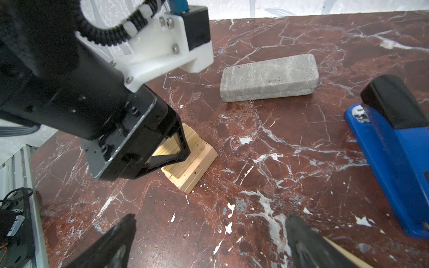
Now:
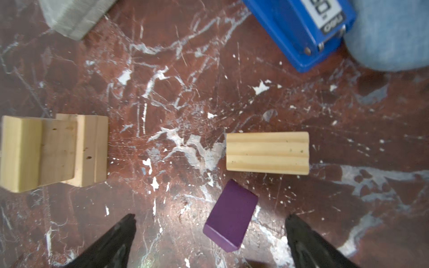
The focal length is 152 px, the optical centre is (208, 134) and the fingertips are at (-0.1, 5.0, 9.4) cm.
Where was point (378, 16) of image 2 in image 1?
out of view
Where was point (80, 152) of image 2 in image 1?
[194, 166]
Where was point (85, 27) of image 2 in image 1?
[235, 99]
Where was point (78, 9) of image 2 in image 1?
[242, 92]
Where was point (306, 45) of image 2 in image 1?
[425, 221]
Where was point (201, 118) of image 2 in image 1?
[297, 207]
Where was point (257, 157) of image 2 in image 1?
out of view
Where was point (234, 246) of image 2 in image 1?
out of view
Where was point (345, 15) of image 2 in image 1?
out of view
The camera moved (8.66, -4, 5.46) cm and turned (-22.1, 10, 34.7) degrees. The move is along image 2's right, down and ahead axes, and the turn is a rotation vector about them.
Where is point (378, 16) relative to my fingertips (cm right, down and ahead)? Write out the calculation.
Match in image 1: out of view, so can't triangulate
Depth by eye ≈ 8.1 cm
Right of the camera ≈ 9.1 cm
Down from the camera ≈ -6.0 cm
From the fingertips = (right, down, depth) − fingertips = (9.1, -6.0, 8.1) − (-0.1, 5.0, 9.4) = (9.2, -11.0, -1.3) cm
Between the fingers? no
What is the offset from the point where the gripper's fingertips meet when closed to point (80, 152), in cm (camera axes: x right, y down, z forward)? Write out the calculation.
Match in image 1: (194, 166)
Lens distortion: small
With the camera's turn undone = (194, 166) rotated by (22.1, -10, -34.7) degrees = (172, 120)
Parallax in x = 172 − 80 = 92 px
Pixels from centre = 172 − 208 = -36 px
Depth = (focal length × move right − pixels from centre × move ahead) ÷ parallax = (152 × 8.66 − (-36) × 5.46) ÷ 92 = (1316.32 − (-196.56)) ÷ 92 = 1512.88 ÷ 92 = 16.4 cm
Right of the camera ≈ -13.9 cm
Down from the camera ≈ 1.8 cm
From the fingertips = (right, down, depth) − fingertips = (-13.9, 1.8, 16.4) − (-0.1, 5.0, 9.4) = (-13.8, -3.2, 7.0) cm
Between the fingers? no
